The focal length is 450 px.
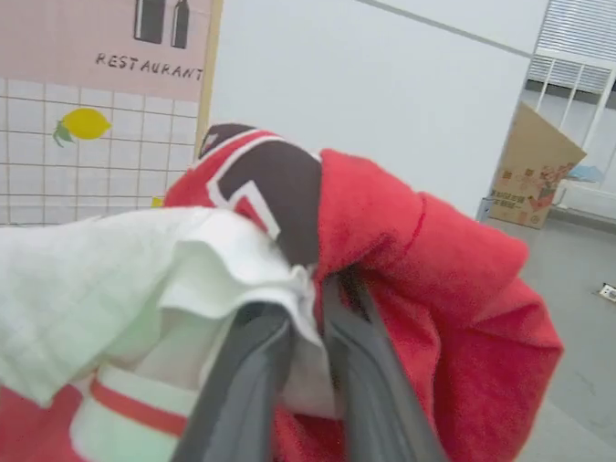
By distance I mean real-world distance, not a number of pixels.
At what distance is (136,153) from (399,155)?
814 millimetres

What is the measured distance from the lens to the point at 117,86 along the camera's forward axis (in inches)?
27.44

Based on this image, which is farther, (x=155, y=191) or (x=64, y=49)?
(x=155, y=191)

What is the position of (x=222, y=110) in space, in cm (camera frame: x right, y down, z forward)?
(-19.3, -27.2, 98.6)

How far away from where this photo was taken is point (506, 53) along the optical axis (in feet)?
4.551

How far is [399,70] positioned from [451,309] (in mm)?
1203

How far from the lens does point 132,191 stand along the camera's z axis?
0.778 m

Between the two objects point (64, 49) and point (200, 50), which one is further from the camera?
point (200, 50)

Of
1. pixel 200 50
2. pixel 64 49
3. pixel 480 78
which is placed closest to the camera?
pixel 64 49

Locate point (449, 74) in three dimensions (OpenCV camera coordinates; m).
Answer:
(0.411, -0.458, 1.301)

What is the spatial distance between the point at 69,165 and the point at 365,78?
76.0cm

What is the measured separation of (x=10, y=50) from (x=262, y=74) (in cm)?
52.4

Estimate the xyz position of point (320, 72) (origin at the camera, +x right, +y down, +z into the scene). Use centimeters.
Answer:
(3.1, -38.9, 108.0)

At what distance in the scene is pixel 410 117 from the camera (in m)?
1.292

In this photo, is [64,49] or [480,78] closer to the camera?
[64,49]

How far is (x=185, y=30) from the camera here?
0.719m

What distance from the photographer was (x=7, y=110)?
63.0 cm

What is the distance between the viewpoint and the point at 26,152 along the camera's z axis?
66.5 cm

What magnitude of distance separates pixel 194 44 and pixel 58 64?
0.216 m

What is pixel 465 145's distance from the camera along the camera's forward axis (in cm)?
147.1

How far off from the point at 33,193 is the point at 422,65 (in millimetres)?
1018

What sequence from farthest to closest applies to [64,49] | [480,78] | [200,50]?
1. [480,78]
2. [200,50]
3. [64,49]

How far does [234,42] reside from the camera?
0.941 metres
